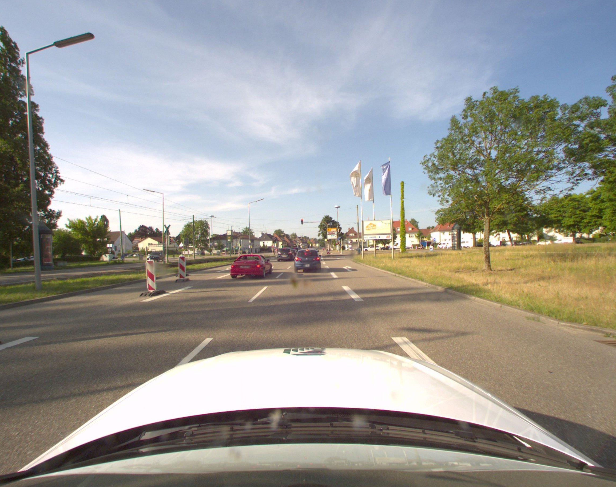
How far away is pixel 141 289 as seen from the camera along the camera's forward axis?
9.79 metres

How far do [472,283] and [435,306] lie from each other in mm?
3960

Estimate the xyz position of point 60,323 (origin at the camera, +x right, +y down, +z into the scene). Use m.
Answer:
(-5.22, 1.68, 5.28)

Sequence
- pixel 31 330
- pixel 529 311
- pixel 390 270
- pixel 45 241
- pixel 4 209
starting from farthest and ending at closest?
pixel 4 209 > pixel 45 241 > pixel 390 270 > pixel 529 311 > pixel 31 330

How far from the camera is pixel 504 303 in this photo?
6.57 m

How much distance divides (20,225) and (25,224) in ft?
1.30

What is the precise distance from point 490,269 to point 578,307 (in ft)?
31.2

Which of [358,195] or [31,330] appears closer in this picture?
[31,330]

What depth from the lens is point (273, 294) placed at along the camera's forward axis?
8.65 meters

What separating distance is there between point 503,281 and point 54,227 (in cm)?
5174

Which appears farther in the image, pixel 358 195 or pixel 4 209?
pixel 4 209

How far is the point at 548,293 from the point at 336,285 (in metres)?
6.43

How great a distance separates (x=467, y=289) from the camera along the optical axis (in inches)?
339

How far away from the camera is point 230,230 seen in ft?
171

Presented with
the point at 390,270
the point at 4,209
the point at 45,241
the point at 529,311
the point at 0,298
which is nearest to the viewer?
the point at 529,311

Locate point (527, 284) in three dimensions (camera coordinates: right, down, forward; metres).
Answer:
(8.20, 1.51, 9.85)

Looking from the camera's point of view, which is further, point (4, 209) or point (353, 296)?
point (4, 209)

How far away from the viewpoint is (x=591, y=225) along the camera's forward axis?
45681mm

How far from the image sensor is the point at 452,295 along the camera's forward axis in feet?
26.9

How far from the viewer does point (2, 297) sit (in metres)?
7.53

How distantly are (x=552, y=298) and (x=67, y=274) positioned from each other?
2985 centimetres

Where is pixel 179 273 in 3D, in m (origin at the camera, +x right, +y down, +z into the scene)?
(-7.21, 1.63, 14.24)

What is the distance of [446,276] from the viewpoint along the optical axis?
12.0 meters
